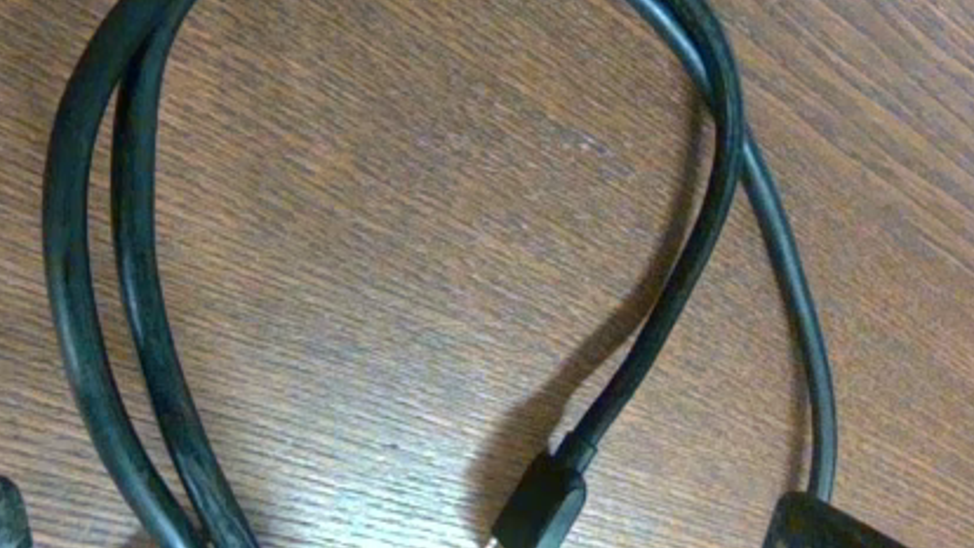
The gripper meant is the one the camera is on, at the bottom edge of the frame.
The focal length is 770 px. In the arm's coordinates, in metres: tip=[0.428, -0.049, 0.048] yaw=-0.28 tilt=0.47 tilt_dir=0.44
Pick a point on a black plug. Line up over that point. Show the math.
Black plug: pixel (546, 499)
Going straight down, the gripper lands at: (301, 387)
Gap right in the picture ≈ 0.052 m
Gap up in the picture ≈ -0.029 m
Picture right, in the arm's axes = (cos(yaw), sin(yaw)) = (cos(-0.28), sin(-0.28)) = (0.961, -0.276)
Picture up, in the arm's axes = (-sin(yaw), cos(yaw)) = (0.276, 0.961)
Move = gap right · picture right + gap up · picture up = 0.052 · (0.961, -0.276) + (-0.029) · (0.276, 0.961) = (0.042, -0.042) m
Goal = tip + move = (0.428, -0.049) + (0.042, -0.042) = (0.470, -0.091) m
Length of the move = √(0.042² + (-0.042)²) = 0.059 m
Lined up to begin with (within 0.02 m)? 0.059 ≥ 0.02, so no
